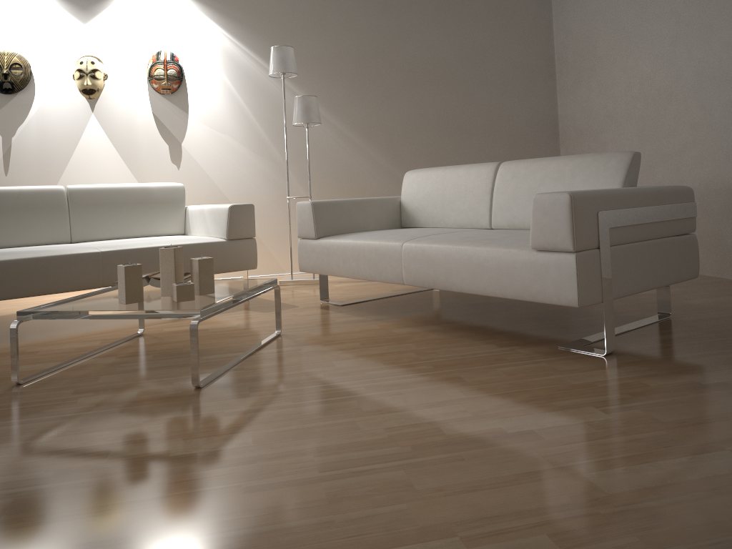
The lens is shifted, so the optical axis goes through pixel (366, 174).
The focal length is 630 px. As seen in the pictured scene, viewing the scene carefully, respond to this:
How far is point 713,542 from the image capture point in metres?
1.04

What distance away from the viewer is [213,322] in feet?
10.3

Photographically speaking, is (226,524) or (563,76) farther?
(563,76)

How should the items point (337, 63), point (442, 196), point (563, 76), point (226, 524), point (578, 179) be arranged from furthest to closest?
point (563, 76)
point (337, 63)
point (442, 196)
point (578, 179)
point (226, 524)

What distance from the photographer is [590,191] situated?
2.19m

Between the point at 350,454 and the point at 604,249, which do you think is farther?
the point at 604,249

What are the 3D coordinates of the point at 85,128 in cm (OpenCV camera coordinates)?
(-207, -34, 461)

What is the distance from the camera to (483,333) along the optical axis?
2607 mm

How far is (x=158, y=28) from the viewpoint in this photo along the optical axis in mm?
4758

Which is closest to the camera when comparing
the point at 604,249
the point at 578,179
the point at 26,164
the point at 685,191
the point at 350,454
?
the point at 350,454

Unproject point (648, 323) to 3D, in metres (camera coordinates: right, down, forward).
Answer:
(1.18, 0.63, 2.63)

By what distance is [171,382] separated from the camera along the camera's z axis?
2.11 m

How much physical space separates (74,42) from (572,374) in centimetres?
417

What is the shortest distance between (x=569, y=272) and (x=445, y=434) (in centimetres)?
82

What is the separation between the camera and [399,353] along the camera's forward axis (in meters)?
2.35

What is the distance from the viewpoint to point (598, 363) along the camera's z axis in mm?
2096

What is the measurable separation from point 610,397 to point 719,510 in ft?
2.07

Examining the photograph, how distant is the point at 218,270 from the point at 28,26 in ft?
8.20

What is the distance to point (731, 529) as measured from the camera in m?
1.07

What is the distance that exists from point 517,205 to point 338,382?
4.63 feet

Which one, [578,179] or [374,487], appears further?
[578,179]

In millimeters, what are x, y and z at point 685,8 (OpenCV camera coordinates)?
(2024, -1053, 3969)

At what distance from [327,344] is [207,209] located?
1.61 m
